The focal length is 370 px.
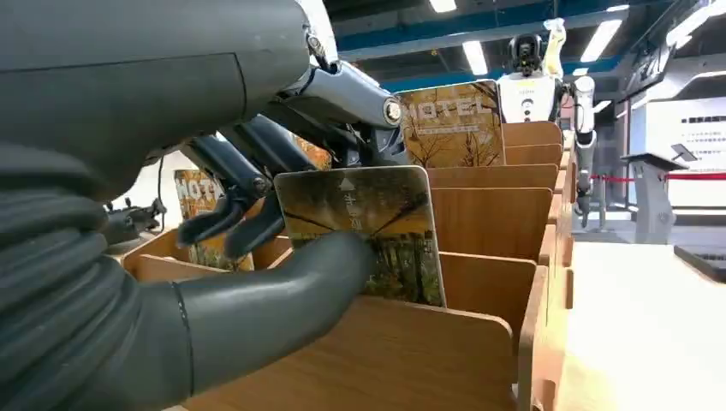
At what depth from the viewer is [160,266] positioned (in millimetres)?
170
